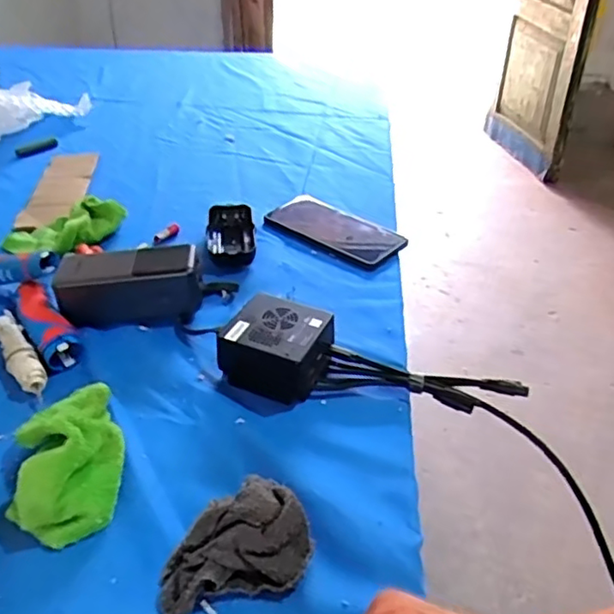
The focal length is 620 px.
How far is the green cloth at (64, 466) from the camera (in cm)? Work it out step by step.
Opposite edges: (78, 388), (58, 549)
Actual span across the view ≈ 11.4 cm
Span in pixels = √((78 − 58)² + (549 − 388)²) = 162 px
Depth = focal length × actual span / span in pixels = 620 × 11.4 / 162 = 43.6 cm
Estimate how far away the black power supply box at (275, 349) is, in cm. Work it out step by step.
Opposite edges: (217, 333), (327, 366)
Actual span across the view ≈ 9.8 cm
Span in pixels = √((327 − 217)² + (366 − 333)²) = 115 px
Depth = focal length × actual span / span in pixels = 620 × 9.8 / 115 = 52.8 cm
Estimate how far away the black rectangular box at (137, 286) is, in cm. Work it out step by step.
Opposite edges: (53, 291), (202, 279)
Actual span across the view ≈ 14.3 cm
Span in pixels = √((202 − 53)² + (291 − 279)²) = 149 px
Depth = focal length × actual span / span in pixels = 620 × 14.3 / 149 = 59.5 cm
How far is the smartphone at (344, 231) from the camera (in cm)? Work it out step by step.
Opposite edges: (280, 205), (393, 254)
Actual span across the view ≈ 14.7 cm
Span in pixels = √((393 − 280)² + (254 − 205)²) = 123 px
Depth = focal length × actual span / span in pixels = 620 × 14.7 / 123 = 74.1 cm
